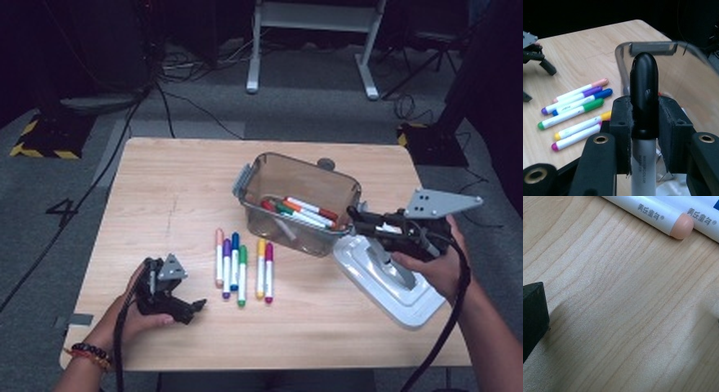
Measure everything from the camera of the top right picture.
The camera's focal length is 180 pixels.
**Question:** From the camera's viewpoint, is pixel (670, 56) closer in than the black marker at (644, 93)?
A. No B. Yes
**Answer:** A

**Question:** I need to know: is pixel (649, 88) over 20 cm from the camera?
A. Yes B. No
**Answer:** B

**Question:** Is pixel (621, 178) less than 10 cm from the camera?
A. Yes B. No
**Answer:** B

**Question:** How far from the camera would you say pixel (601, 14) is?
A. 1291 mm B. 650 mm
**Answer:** A

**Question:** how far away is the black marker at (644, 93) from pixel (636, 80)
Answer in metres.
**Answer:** 0.010 m

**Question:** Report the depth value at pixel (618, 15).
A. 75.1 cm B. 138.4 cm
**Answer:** B

